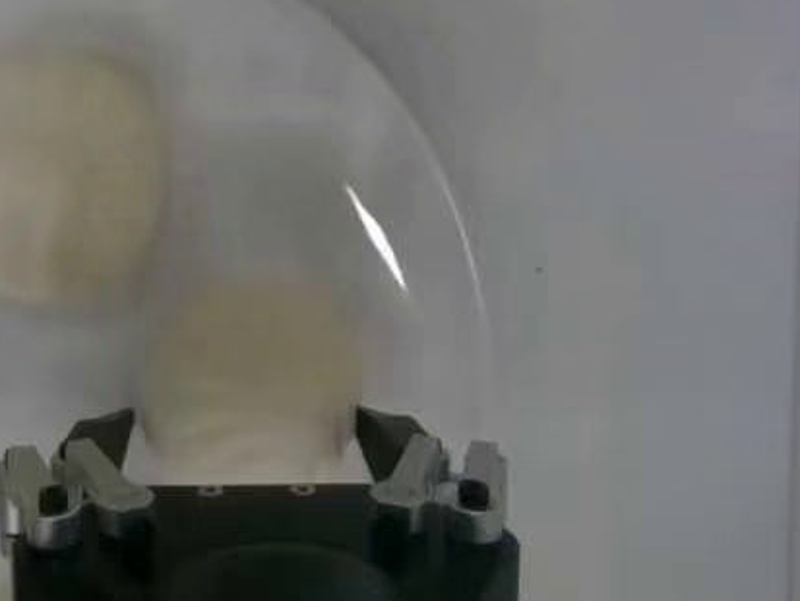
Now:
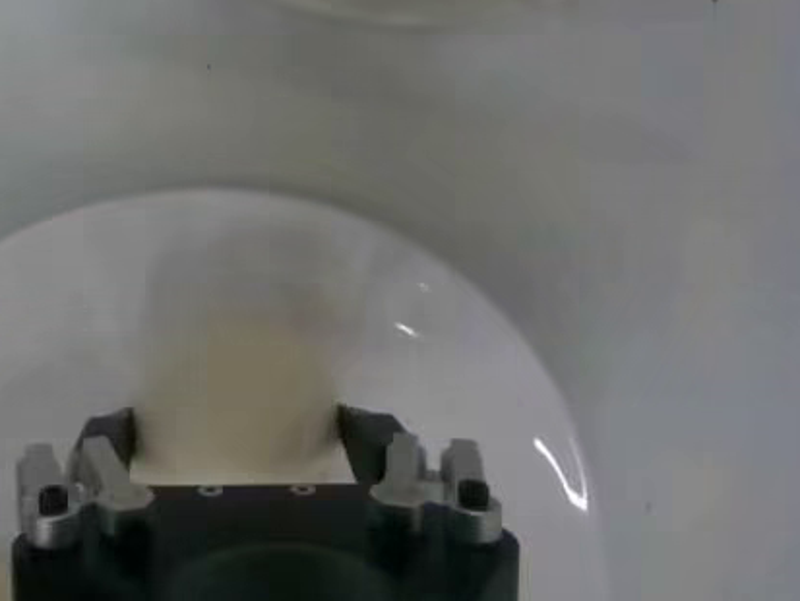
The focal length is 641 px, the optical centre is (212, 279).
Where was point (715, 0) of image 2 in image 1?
out of view
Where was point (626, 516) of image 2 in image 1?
[512, 284]
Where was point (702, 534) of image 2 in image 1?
[592, 300]
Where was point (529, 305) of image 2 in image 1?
[384, 60]
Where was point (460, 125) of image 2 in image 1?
out of view
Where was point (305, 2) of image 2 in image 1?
out of view
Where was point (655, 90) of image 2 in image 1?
out of view
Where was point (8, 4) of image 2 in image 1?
out of view
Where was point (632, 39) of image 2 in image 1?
out of view
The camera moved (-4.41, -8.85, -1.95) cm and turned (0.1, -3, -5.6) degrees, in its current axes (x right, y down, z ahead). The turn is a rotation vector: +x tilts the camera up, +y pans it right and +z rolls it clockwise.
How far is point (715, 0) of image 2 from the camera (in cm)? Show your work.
Match in image 1: out of view, so can't triangulate
Depth ≈ 27.5 cm
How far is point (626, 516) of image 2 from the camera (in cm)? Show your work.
Match in image 1: (512, 284)
Lens distortion: small
With the camera's turn undone = (512, 284) rotated by (-0.1, 3, 5.6) degrees = (552, 317)
Parallax in y = 317 - 516 = -199 px
Pixels from centre = 317 - 279 = 38 px
Depth = (focal length × move down - pixels from centre × move ahead) / parallax = (641 × (-8.85) - 38 × (-1.95)) / (-199) = (-5672.85 - (-74.1)) / (-199) = -5598.75 / (-199) = 28.1 cm
